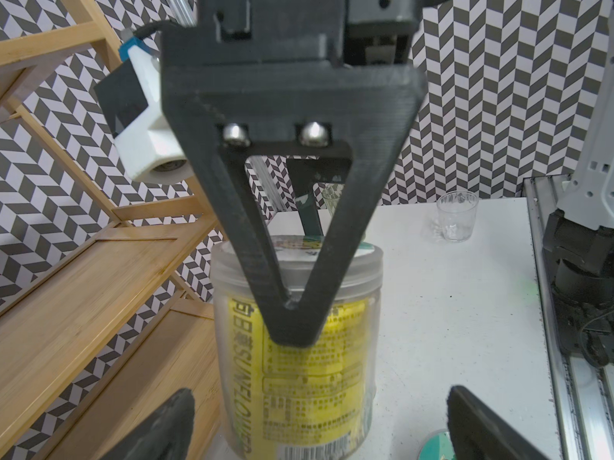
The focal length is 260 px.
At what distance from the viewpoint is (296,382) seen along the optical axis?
9.4 centimetres

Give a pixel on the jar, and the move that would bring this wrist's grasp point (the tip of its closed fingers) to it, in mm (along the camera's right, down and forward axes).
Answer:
(315, 371), offset (3, -6, 2)

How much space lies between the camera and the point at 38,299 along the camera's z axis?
0.832 ft

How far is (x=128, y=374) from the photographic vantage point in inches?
12.79

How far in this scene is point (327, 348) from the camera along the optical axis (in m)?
0.094

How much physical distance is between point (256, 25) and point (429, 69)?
2.059 feet

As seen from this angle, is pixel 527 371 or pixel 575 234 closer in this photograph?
pixel 575 234

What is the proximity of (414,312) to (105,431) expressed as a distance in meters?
0.449

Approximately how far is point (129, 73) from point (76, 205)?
53.3cm

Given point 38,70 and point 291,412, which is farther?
point 38,70

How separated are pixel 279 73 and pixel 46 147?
0.375m

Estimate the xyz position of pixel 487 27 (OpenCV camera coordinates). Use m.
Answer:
(0.329, -0.348, 0.495)

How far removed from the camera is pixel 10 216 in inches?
17.06

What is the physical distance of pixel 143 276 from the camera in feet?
0.696

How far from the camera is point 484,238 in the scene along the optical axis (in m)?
0.497

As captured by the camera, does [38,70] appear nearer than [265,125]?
No

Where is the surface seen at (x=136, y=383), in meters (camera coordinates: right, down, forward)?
(-0.213, 0.180, 0.310)

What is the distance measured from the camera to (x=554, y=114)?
1.720 feet
